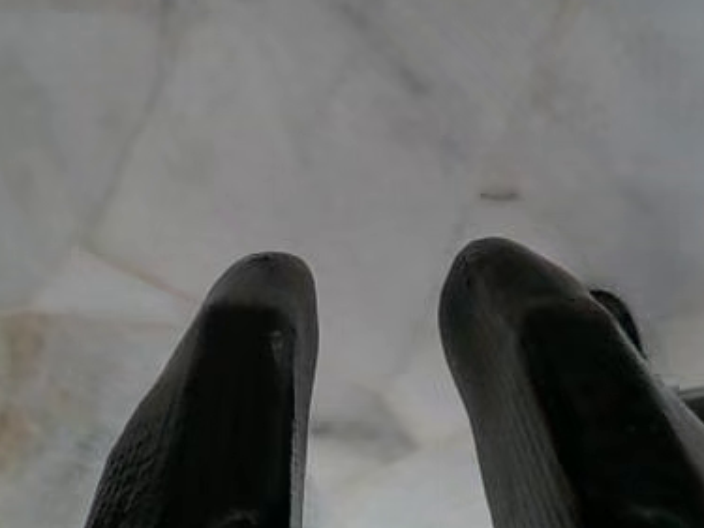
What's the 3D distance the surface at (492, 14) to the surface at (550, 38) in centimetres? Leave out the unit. 5.7
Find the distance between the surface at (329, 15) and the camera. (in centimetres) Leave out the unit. 71.5
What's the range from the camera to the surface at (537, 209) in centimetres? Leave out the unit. 68.0
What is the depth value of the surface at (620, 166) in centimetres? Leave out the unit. 67.0
